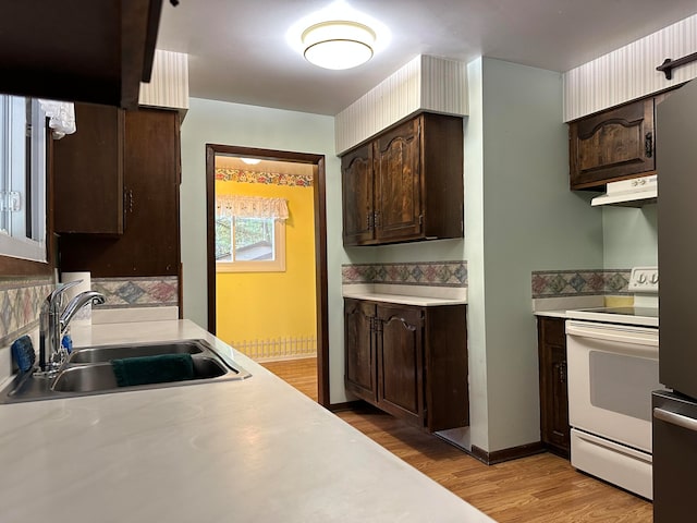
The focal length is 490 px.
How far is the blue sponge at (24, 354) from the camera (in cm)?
121.8
